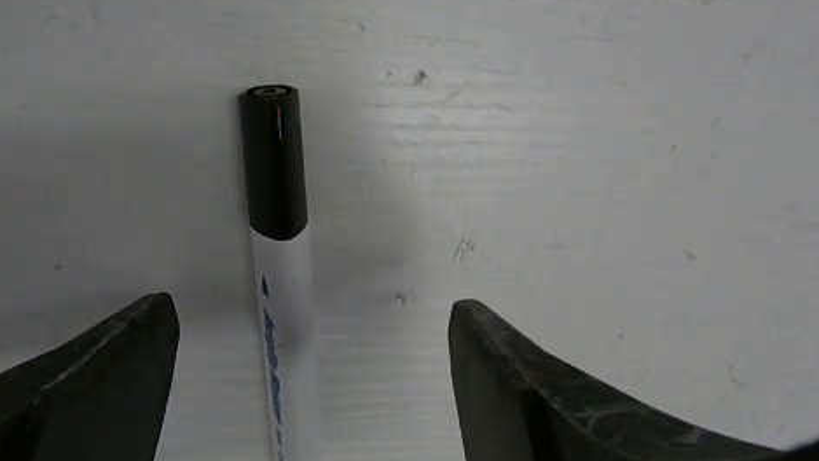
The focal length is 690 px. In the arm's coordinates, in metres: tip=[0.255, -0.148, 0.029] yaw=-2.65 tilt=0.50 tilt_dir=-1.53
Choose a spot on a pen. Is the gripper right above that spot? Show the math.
Pen: pixel (275, 203)
Where the gripper would land: (301, 289)
Gap right in the picture ≈ -0.005 m
Gap up in the picture ≈ 0.023 m
Picture right, in the arm's axes = (cos(yaw), sin(yaw)) = (cos(-2.65), sin(-2.65)) = (-0.882, -0.472)
Picture up, in the arm's axes = (-sin(yaw), cos(yaw)) = (0.472, -0.882)
Move = gap right · picture right + gap up · picture up = -0.005 · (-0.882, -0.472) + 0.023 · (0.472, -0.882) = (0.015, -0.018) m
Goal = tip + move = (0.255, -0.148) + (0.015, -0.018) = (0.270, -0.166) m
Distance to move = √(0.015² + (-0.018)²) = 0.023 m
Lined up (within 0.02 m)? 0.023 ≥ 0.02, so no
